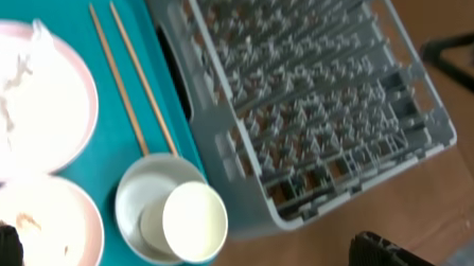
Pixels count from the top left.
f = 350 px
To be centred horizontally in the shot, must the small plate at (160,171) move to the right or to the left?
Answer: Right.
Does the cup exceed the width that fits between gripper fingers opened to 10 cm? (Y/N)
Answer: N.
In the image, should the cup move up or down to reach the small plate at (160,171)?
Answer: Up.
